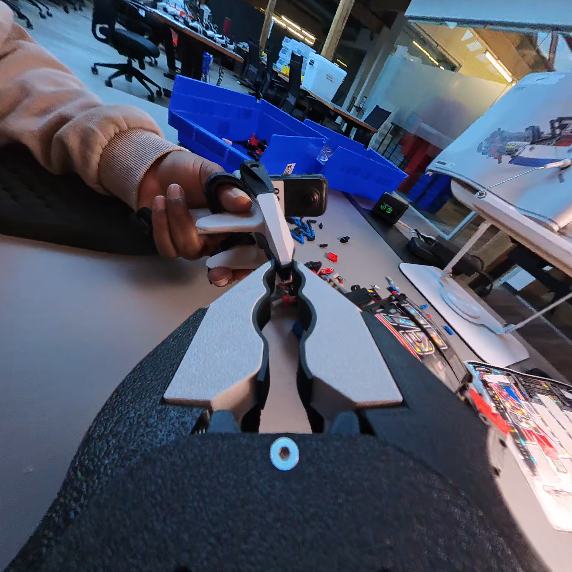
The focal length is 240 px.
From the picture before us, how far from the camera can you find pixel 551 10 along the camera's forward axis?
2799 mm

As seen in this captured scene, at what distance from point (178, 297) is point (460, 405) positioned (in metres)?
0.22

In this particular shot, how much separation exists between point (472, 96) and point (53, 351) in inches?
217.46

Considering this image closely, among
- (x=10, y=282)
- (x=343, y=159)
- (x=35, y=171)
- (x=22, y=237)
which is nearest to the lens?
(x=10, y=282)

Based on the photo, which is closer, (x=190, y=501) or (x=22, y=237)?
(x=190, y=501)

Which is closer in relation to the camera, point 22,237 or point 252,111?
point 22,237

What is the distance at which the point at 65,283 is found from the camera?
191 mm

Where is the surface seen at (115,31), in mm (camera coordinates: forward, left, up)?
(2286, 1622, 2422)

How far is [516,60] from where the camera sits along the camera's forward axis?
356.6 cm

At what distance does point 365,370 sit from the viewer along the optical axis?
0.235ft

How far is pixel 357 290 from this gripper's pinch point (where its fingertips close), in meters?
0.13

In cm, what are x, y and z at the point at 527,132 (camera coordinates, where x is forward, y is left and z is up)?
(35.9, -36.1, 23.0)

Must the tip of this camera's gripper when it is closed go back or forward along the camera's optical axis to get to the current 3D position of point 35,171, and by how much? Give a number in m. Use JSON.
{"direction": "forward", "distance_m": 0.084}

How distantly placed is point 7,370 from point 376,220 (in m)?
0.67

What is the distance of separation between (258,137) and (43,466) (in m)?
0.74

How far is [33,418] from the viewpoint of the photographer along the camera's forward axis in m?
0.13

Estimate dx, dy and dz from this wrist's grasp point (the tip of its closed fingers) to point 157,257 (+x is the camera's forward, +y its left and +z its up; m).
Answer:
(0.095, 0.133, 0.015)

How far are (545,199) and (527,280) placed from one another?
12.062 feet

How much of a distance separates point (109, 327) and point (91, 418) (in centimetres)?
6.4

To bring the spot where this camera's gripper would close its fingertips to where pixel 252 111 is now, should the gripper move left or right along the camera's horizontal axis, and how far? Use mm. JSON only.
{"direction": "left", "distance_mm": 84}

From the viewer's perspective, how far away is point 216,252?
0.694 feet

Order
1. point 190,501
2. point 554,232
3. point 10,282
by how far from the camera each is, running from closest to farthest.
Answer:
point 190,501, point 10,282, point 554,232

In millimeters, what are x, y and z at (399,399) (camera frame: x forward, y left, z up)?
(64, -30, -30)

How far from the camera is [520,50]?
137.65 inches

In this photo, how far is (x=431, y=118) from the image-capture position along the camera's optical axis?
13.874 feet

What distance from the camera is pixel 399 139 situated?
489.2 cm
